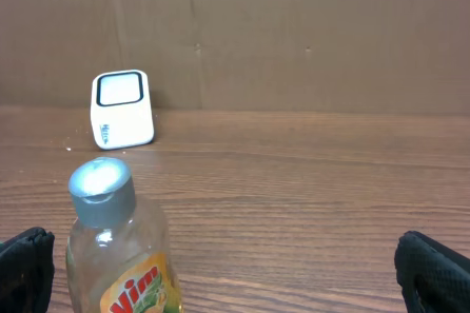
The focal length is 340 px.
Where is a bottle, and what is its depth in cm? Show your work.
Location: (122, 279)
Opposite edges: (70, 235), (168, 235)
Apparent size = 168 − 70 = 98 px
Physical size ≈ 5.4 cm
Depth = focal length × physical size ÷ apparent size = 340 × 5.4 ÷ 98 = 18.7 cm
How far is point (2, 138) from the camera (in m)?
0.59
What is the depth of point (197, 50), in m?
0.61
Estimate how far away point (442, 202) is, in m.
0.38
